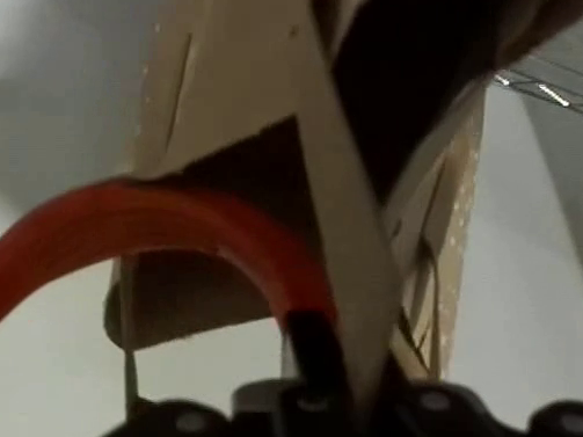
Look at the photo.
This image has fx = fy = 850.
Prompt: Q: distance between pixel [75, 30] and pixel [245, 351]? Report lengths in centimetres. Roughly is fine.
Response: 31cm

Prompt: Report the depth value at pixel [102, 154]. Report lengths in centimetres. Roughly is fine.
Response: 67cm

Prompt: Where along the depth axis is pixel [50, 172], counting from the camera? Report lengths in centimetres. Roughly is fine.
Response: 63cm

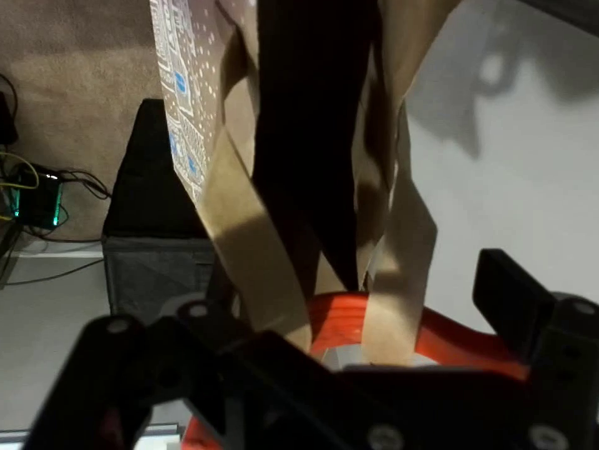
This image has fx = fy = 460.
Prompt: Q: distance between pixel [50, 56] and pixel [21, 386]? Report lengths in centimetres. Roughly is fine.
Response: 107cm

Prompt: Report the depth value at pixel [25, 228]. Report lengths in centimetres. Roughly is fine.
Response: 183cm

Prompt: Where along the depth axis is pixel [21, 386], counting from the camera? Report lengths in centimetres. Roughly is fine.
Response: 141cm

